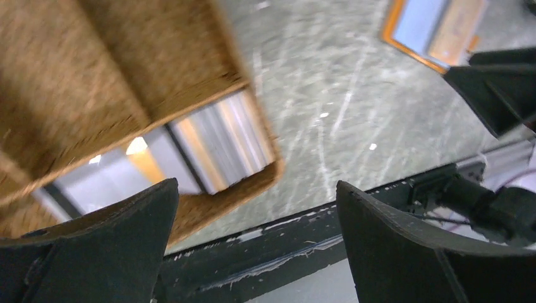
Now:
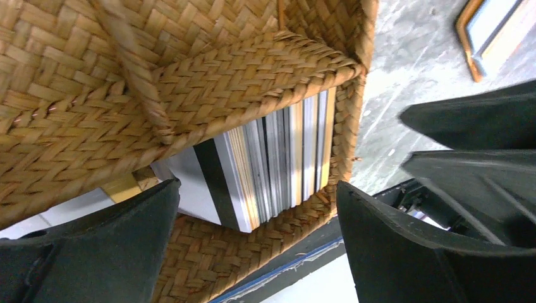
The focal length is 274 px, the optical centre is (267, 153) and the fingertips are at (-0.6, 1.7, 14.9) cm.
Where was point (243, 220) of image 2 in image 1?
[209, 185]
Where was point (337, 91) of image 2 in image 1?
[246, 97]
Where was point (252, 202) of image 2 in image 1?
[215, 172]
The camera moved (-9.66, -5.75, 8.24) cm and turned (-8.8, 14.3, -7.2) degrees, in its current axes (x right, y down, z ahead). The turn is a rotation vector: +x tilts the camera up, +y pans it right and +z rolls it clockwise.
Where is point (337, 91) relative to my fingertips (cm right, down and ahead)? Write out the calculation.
In image 1: (246, 97)
Lens distortion: small
With the camera's turn undone = (246, 97) rotated by (8.8, -14.3, 7.2) degrees = (183, 40)
Disparity in x = 183 - 337 = -154 px
Pixels from centre = 183 - 267 = -84 px
Depth = (focal length * move right - pixels from centre * move ahead) / disparity = (274 * (-9.66) - (-84) * 8.24) / (-154) = (-2646.84 - (-692.16)) / (-154) = -1954.68 / (-154) = 12.7 cm
Right of the camera = (x - centre x) * depth / focal length = (337 - 267) * 12.7 / 274 = 3.2 cm
Down from the camera = (y - centre y) * depth / focal length = (91 - 153) * 12.7 / 274 = -2.9 cm
From the fingertips = (right, down, depth) - fingertips = (3.2, -2.9, 12.7) - (-0.6, 1.7, 14.9) = (3.8, -4.6, -2.2) cm
Would closing now pinch that exact spot? no
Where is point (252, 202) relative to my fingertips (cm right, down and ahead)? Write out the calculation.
In image 1: (215, 172)
Lens distortion: small
With the camera's turn undone = (215, 172) rotated by (8.8, -14.3, 7.2) degrees = (139, 118)
Disparity in x = 139 - 252 = -113 px
Pixels from centre = 139 - 267 = -128 px
Depth = (focal length * move right - pixels from centre * move ahead) / disparity = (274 * (-9.66) - (-128) * 8.24) / (-113) = (-2646.84 - (-1054.72)) / (-113) = -1592.12 / (-113) = 14.1 cm
Right of the camera = (x - centre x) * depth / focal length = (252 - 267) * 14.1 / 274 = -0.8 cm
Down from the camera = (y - centre y) * depth / focal length = (202 - 153) * 14.1 / 274 = 2.5 cm
From the fingertips = (right, down, depth) - fingertips = (-0.8, 2.5, 14.1) - (-0.6, 1.7, 14.9) = (-0.2, 0.8, -0.8) cm
Would closing now pinch that exact spot? yes
